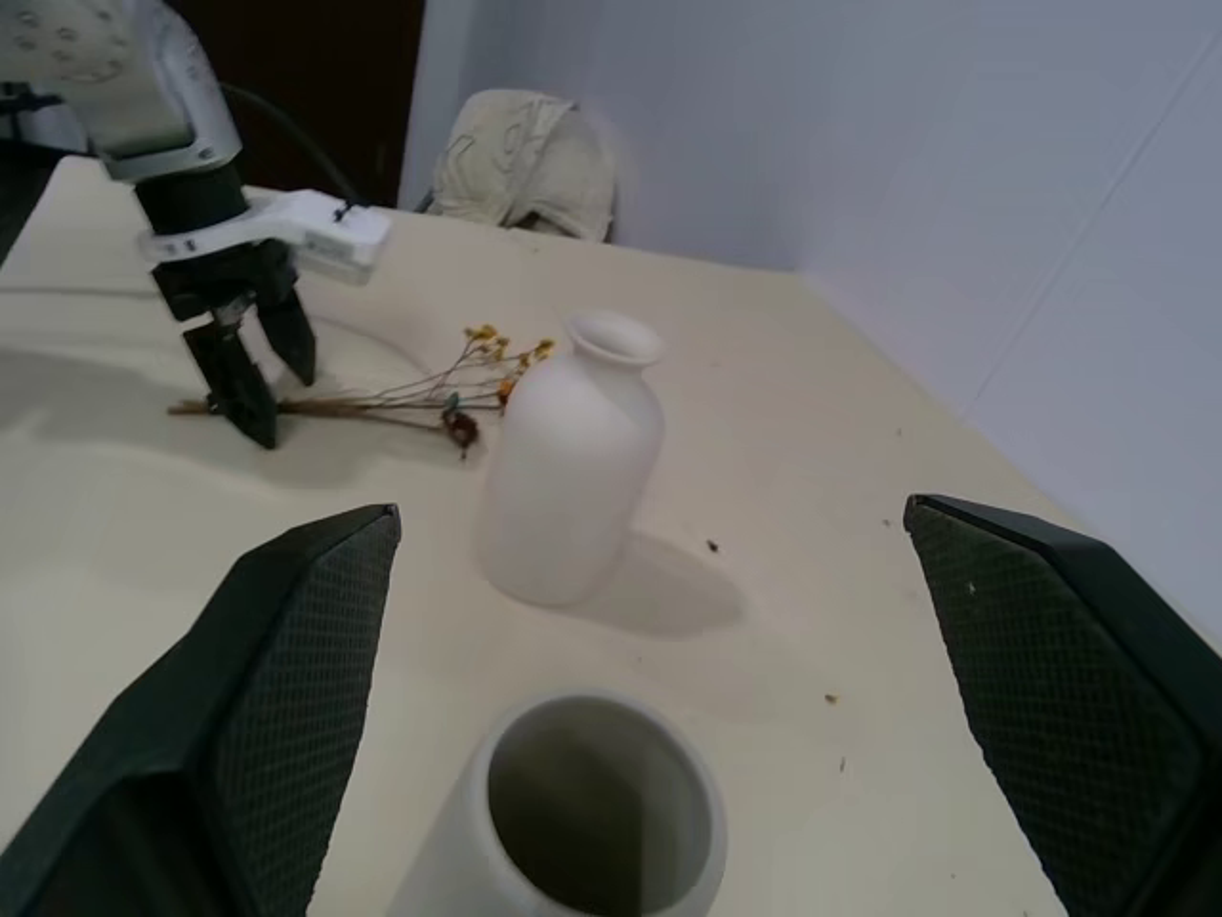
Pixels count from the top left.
Input: What's the camera depth reading for the squat vase?
Output: About 13.4 inches.
Input: What width must the gripper clear to close on the squat vase?
Output: It measures about 2.9 inches.
Input: What's the biggest dimension of the squat vase?
Output: around 5.8 inches
